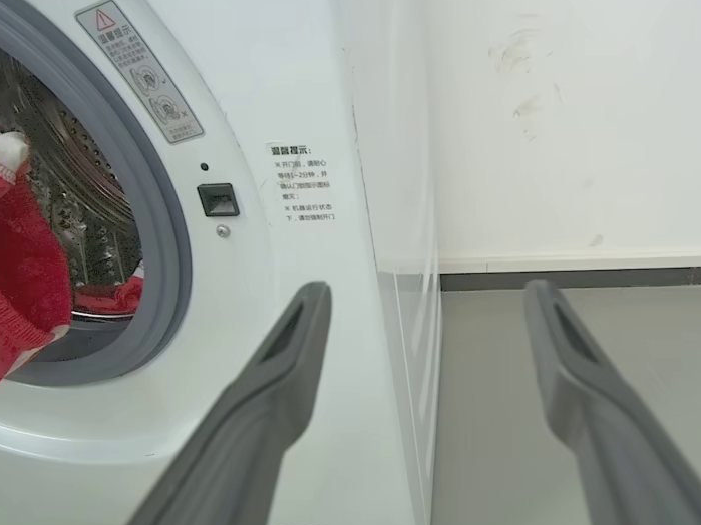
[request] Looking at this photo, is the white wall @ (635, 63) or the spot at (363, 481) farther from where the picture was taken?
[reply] the white wall @ (635, 63)
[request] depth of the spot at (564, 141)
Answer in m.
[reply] 0.821 m
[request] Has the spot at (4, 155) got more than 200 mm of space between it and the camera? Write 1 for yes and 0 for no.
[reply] 1
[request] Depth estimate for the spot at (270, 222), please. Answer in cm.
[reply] 30.9 cm
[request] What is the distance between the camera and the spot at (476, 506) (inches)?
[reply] 24.2 in
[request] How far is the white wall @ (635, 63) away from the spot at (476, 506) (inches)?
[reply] 27.9 in
